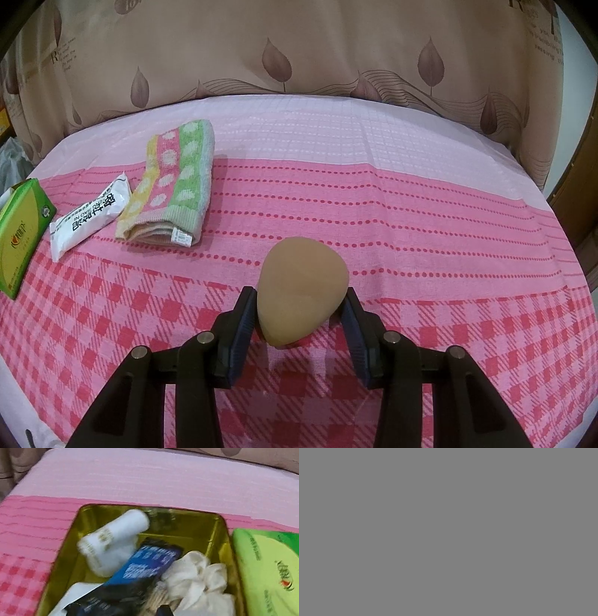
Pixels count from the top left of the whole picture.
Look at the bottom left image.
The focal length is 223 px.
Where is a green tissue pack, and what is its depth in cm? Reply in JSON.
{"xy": [283, 586], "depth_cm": 15.3}
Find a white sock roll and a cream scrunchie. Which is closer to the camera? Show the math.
White sock roll: at (110, 535), depth ≈ 21.3 cm
Cream scrunchie: at (200, 586), depth ≈ 18.2 cm
Depths: 18.2 < 21.3
Answer: cream scrunchie
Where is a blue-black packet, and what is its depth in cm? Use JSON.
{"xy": [141, 575], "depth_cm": 20.3}
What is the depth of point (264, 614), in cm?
14.2
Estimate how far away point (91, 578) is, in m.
0.249
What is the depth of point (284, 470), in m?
0.402
